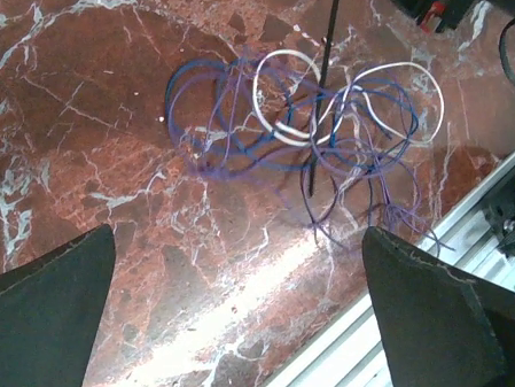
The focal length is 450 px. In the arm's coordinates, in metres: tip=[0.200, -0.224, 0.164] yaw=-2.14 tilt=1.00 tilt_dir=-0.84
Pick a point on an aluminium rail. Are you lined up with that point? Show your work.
Aluminium rail: pixel (330, 382)
Going straight down, the gripper lands at: (135, 219)
Error right in the image ≈ 0.153 m
Error up in the image ≈ -0.132 m
Image right, in the arm's axes = (cos(yaw), sin(yaw)) = (cos(-2.14), sin(-2.14)) = (-0.539, -0.842)
Image up, in the arm's axes = (-sin(yaw), cos(yaw)) = (0.842, -0.539)
Move = error right × image right + error up × image up = 0.153 × (-0.539, -0.842) + (-0.132) × (0.842, -0.539) = (-0.194, -0.058) m
Target = tip + move = (0.200, -0.224) + (-0.194, -0.058) = (0.006, -0.282) m
Length of the move = √((-0.194)² + (-0.058)²) = 0.202 m
Lined up (within 0.02 m)? 0.202 ≥ 0.02, so no
